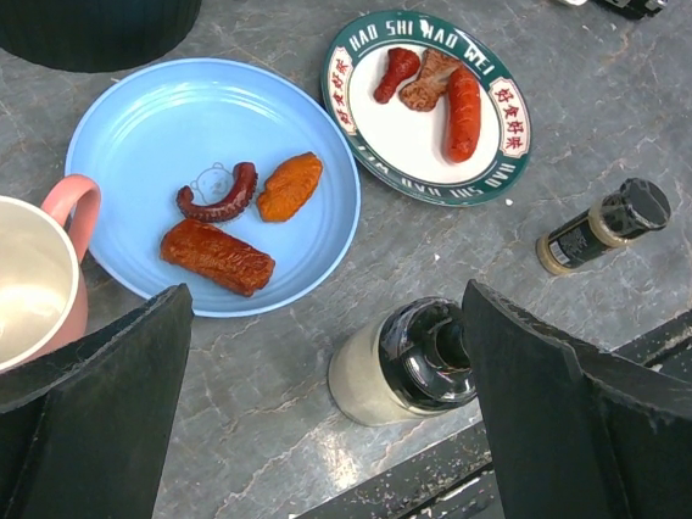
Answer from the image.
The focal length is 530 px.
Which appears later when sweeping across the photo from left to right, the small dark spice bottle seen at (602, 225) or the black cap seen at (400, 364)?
the small dark spice bottle
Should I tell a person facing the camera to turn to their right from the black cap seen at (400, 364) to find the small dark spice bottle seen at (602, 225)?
no
